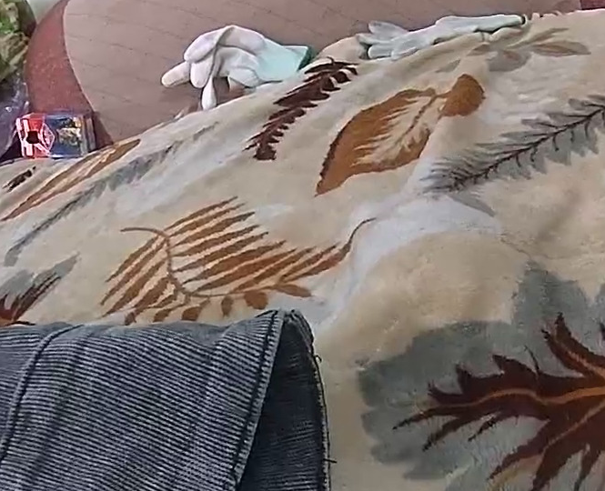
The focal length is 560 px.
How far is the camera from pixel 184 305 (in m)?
0.274

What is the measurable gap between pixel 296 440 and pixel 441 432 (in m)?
0.045

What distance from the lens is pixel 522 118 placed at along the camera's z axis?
359 mm

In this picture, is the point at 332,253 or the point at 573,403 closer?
the point at 573,403

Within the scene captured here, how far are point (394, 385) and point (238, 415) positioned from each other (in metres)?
0.058

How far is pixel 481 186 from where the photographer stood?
26.6cm

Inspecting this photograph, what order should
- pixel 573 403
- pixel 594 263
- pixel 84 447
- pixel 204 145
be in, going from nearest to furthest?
pixel 84 447
pixel 573 403
pixel 594 263
pixel 204 145

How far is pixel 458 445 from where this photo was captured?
0.154 metres

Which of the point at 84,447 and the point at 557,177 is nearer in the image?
the point at 84,447

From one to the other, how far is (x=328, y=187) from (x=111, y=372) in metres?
0.223

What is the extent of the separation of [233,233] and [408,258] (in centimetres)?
15.5

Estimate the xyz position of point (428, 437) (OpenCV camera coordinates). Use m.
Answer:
(0.040, 0.054, 0.159)

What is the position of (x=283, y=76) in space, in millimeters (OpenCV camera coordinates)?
(-12, -190, 611)

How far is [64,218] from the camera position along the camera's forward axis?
1.524 ft

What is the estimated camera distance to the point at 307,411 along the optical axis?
15.9 cm

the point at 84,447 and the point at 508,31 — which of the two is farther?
the point at 508,31

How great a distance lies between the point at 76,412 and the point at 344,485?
0.266ft

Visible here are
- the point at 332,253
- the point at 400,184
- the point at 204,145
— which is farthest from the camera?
the point at 204,145

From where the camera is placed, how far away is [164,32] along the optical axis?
636 millimetres

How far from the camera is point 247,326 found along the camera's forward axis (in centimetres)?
15.3

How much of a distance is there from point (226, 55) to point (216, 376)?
0.546 m

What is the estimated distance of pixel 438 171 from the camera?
0.900 feet

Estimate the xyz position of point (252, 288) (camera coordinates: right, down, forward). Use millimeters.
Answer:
(-25, 21, 274)
